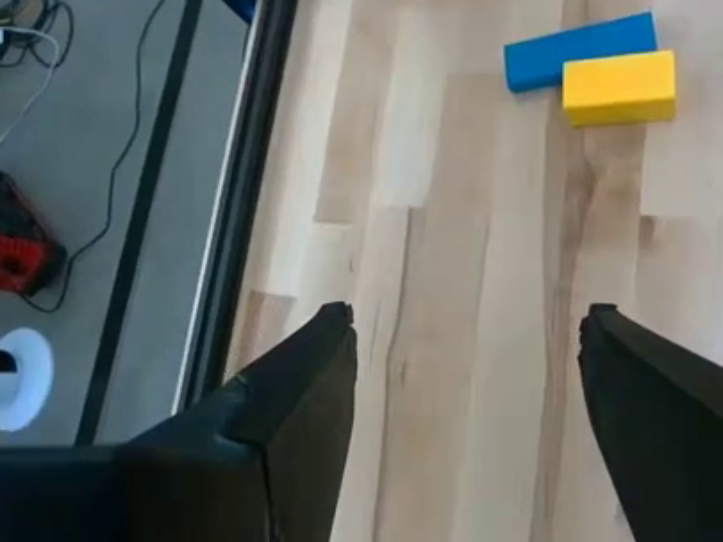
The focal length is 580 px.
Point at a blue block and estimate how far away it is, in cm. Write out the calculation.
Position in the image: (620, 36)
Edge pixels: (506, 71), (655, 35)
Apparent size = √((655 - 506)² + (71 - 35)²) = 153 px
True size ≈ 8.9 cm
Distance = focal length · true size / apparent size = 580 · 8.9 / 153 = 33.7 cm
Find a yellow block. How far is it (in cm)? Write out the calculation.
Position in the image: (616, 88)
Edge pixels: (562, 94), (676, 84)
Apparent size = √((676 - 562)² + (94 - 84)²) = 114 px
True size ≈ 6.1 cm
Distance = focal length · true size / apparent size = 580 · 6.1 / 114 = 31.0 cm
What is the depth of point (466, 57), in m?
0.399
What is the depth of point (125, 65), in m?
1.891
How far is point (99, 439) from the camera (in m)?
1.569
